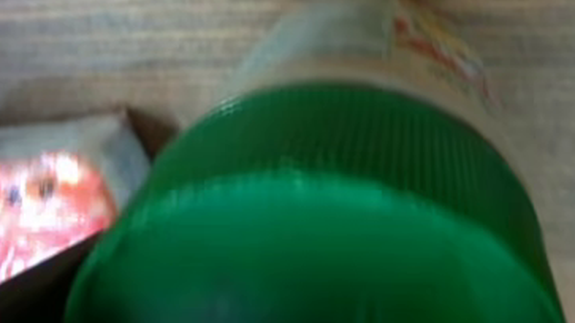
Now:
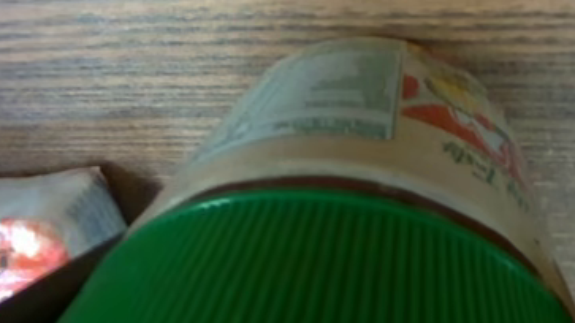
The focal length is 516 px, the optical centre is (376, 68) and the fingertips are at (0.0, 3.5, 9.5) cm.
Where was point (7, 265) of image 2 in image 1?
[53, 191]
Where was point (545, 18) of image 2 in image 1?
out of view
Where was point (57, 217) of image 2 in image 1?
[95, 151]
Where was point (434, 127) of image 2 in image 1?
[420, 55]
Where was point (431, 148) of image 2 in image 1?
[417, 67]
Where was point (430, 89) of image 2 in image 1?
[418, 31]
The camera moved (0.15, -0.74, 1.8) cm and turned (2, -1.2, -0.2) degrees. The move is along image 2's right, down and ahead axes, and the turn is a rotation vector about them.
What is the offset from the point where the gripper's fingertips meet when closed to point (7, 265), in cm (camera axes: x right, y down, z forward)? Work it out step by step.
In image 1: (53, 191)
Lens distortion: small
Without the rotation = (53, 191) rotated by (-2, 1.2, 0.2) degrees = (65, 207)
Parallax in x = 65 - 7 = 58 px
Pixels from centre = 65 - 376 = -311 px
Depth = (focal length · move right - pixels from centre · move ahead) / parallax = (516 · 0.15 - (-311) · 1.8) / 58 = (77.4 - (-559.8)) / 58 = 637.2 / 58 = 11.0 cm
Right of the camera ≈ -8.0 cm
Down from the camera ≈ 4.3 cm
From the fingertips = (right, down, depth) - fingertips = (-8.0, 4.3, 11.0) - (0.0, 3.5, 9.5) = (-8.0, 0.8, 1.5) cm
Is that point where the fingertips would close? no
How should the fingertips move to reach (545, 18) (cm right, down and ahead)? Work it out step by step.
In image 1: out of view, so can't triangulate
Depth by eye ≈ 10.9 cm
Right of the camera = (x - centre x) · depth / focal length = (545 - 376) · 10.9 / 516 = 3.6 cm
Down from the camera = (y - centre y) · depth / focal length = (18 - 68) · 10.9 / 516 = -1.1 cm
From the fingertips = (right, down, depth) - fingertips = (3.6, -1.1, 10.9) - (0.0, 3.5, 9.5) = (3.6, -4.6, 1.4) cm
Is that point where the fingertips would close? no
